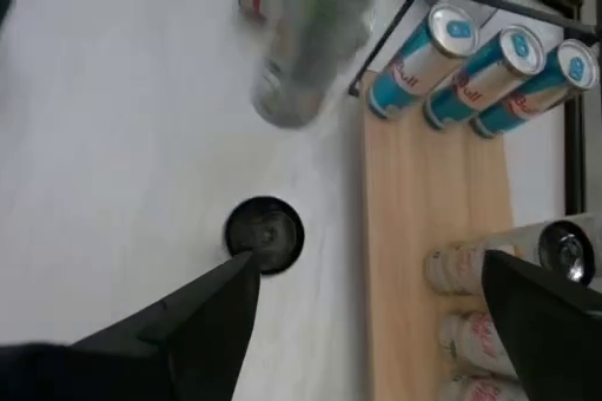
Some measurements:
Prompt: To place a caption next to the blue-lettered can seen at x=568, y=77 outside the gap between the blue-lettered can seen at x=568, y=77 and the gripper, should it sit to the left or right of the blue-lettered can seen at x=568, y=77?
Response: right

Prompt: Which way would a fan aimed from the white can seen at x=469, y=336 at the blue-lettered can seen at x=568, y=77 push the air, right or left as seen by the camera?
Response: right

